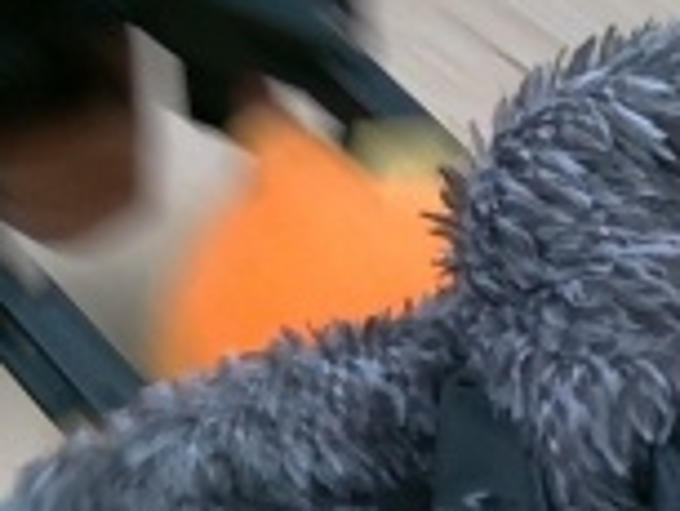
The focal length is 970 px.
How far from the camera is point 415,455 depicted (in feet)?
0.304

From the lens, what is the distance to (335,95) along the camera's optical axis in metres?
0.186

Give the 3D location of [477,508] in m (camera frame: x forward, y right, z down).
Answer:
(0.071, 0.011, 0.019)

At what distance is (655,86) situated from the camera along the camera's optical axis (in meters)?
0.088

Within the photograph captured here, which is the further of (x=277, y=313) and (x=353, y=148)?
(x=353, y=148)

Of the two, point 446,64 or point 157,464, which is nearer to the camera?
point 157,464

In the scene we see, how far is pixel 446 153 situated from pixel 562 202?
0.091 metres

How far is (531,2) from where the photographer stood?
1.612 feet

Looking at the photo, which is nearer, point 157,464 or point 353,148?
point 157,464

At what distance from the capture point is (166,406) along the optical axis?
99mm

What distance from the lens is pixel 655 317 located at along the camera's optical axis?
0.084 metres

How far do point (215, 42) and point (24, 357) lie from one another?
2.83 inches

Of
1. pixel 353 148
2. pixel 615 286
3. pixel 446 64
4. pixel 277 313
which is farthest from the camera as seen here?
pixel 446 64

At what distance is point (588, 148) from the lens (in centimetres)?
8.7

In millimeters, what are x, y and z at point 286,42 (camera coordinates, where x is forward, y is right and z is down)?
(186, -9, -39)

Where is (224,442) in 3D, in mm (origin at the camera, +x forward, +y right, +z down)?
(93, -11, 18)

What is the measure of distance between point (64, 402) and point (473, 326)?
8.4 centimetres

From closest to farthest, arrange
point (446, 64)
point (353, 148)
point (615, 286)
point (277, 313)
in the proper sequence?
point (615, 286)
point (277, 313)
point (353, 148)
point (446, 64)

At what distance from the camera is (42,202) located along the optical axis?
23.0 cm

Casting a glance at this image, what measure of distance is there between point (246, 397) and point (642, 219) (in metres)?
0.041

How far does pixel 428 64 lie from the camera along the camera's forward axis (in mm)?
452

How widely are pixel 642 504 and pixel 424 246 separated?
53mm
